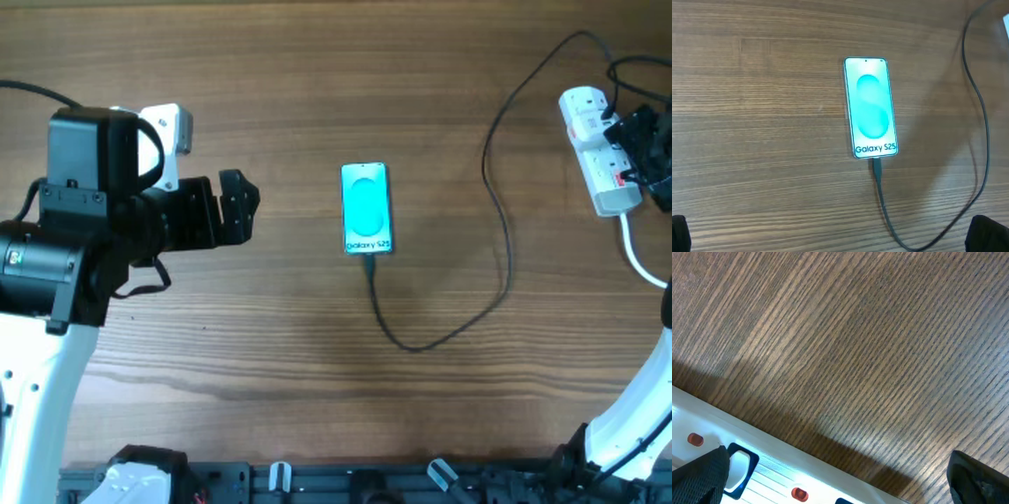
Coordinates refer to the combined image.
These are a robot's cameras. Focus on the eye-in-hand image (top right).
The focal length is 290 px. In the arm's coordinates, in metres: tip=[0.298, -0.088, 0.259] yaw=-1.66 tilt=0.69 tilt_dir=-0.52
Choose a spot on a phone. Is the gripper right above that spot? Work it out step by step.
Phone: at (869, 109)
Spot straight below the gripper: (755, 189)
Gap right in the image ~ 0.154 m
Gap up in the image ~ 0.112 m
Image right, in the arm's axes = (cos(yaw), sin(yaw)) = (cos(-1.66), sin(-1.66)) = (-0.089, -0.996)
Image up, in the arm's axes = (-sin(yaw), cos(yaw)) = (0.996, -0.089)
Move = gap right * image right + gap up * image up = 0.154 * (-0.089, -0.996) + 0.112 * (0.996, -0.089) = (0.098, -0.163) m
Goal = tip + move = (0.298, -0.088) + (0.098, -0.163) = (0.396, -0.251) m
Length of the move = sqrt(0.098**2 + (-0.163)**2) = 0.190 m
Lined up (within 0.02 m)? 0.190 >= 0.02, so no
